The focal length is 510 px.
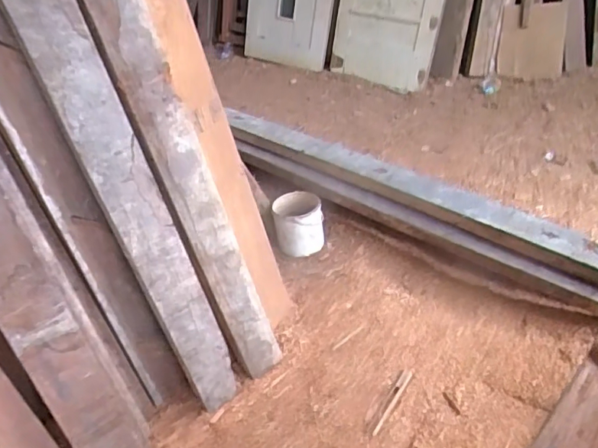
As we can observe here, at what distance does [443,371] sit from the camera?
143.7 cm

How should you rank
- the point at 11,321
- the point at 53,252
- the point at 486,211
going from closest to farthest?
the point at 11,321, the point at 53,252, the point at 486,211

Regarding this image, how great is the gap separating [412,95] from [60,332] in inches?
87.53

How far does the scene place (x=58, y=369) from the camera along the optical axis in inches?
41.21

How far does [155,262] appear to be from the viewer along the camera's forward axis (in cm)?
115.9

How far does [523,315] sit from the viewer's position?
1560 millimetres

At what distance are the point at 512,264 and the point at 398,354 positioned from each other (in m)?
0.456

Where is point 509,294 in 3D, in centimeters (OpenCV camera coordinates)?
(68.1, 22.9, 163.6)

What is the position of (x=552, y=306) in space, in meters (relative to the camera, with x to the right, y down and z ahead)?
(0.778, 0.252, 1.553)

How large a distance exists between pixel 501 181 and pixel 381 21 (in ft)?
3.799

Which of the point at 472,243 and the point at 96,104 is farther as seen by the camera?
the point at 472,243

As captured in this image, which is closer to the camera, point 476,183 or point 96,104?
point 96,104

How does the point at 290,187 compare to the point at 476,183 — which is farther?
the point at 476,183

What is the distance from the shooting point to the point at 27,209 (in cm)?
107.6

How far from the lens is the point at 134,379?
1.363 meters

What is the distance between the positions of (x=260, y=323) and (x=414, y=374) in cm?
45.9

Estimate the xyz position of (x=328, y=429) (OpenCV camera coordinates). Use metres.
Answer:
(0.078, 0.545, 1.343)

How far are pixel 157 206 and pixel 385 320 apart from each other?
2.760ft

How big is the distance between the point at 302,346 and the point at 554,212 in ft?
3.664

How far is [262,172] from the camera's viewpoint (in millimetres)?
2175

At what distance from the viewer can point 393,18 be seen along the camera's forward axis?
2.675 metres

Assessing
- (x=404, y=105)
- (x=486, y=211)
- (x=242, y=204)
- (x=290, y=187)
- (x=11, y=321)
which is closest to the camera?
(x=11, y=321)

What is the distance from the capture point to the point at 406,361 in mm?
1483
